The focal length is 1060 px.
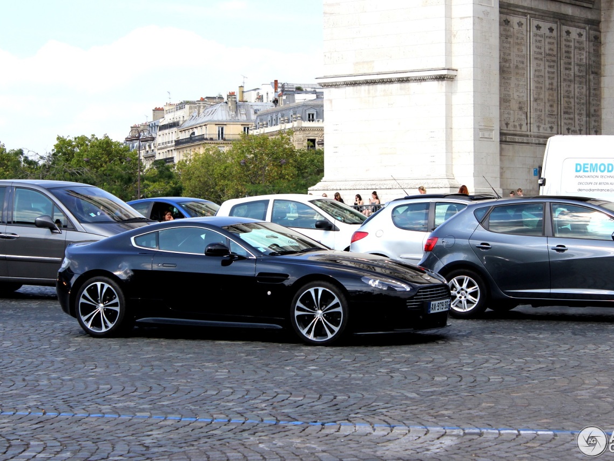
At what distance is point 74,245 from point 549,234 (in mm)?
5246

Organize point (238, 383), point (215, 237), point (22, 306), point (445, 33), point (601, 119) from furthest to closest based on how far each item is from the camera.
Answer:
1. point (601, 119)
2. point (445, 33)
3. point (22, 306)
4. point (215, 237)
5. point (238, 383)

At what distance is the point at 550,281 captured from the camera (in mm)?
11780

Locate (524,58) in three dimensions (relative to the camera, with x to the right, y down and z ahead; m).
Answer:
(5.87, -4.63, 28.56)

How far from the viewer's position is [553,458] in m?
5.44

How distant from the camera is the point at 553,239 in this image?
38.9 feet

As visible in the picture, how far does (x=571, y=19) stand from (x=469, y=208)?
19.4 metres

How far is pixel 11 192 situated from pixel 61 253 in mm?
1395

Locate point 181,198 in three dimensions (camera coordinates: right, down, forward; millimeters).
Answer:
(-2472, -629, 20930)

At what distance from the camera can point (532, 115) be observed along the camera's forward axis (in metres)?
28.7

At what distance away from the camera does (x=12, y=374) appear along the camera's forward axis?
27.8 ft

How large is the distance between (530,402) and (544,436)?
3.39ft

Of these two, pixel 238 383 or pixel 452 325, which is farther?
pixel 452 325

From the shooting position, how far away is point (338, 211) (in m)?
17.1

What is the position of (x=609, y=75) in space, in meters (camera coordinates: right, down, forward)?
(8.90, -4.54, 31.13)

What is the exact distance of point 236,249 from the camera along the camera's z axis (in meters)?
10.4

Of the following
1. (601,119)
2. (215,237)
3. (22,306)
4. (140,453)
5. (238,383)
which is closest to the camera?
(140,453)

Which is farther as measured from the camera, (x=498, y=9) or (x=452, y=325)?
(x=498, y=9)

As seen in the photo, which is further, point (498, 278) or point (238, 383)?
point (498, 278)

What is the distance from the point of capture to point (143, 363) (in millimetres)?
9012

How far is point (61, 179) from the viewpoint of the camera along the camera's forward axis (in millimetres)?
58076

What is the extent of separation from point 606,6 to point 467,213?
21.0 m

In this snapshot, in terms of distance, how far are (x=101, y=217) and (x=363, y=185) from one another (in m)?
13.2
